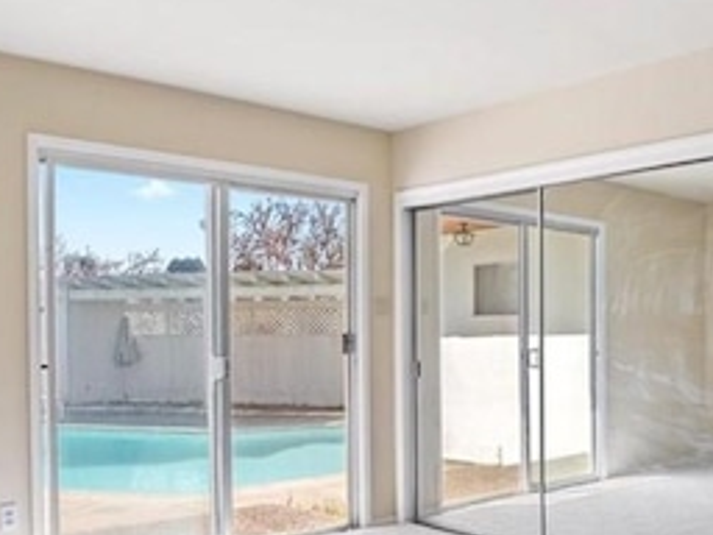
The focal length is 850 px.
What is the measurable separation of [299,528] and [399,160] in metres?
2.43

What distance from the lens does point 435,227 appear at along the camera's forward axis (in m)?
5.58

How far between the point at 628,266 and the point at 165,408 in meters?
2.64

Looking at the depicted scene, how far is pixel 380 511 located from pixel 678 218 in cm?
268

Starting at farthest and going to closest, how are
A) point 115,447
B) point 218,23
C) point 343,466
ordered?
1. point 343,466
2. point 115,447
3. point 218,23

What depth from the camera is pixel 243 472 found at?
4965 mm

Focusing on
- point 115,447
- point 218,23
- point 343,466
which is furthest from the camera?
point 343,466

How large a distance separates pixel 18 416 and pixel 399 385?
226cm

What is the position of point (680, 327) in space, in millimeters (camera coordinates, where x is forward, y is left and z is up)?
(4211, -1698, -310)

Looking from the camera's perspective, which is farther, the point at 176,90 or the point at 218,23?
the point at 176,90

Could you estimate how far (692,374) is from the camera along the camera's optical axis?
4.09 meters

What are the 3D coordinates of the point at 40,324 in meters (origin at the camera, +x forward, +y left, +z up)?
(4.38, 1.49, -0.30)

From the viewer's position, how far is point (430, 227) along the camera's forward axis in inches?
221

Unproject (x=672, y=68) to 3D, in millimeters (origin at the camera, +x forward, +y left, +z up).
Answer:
(4019, -1537, 961)

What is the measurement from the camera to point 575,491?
187 inches

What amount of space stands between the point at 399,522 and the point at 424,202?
6.87 feet

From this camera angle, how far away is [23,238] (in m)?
4.39

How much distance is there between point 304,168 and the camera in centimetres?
533

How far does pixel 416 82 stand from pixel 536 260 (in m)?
1.25

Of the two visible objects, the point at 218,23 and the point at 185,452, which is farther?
the point at 185,452

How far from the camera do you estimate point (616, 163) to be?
426 cm

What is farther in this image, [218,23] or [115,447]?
[115,447]

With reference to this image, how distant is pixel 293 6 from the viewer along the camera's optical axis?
3660 mm
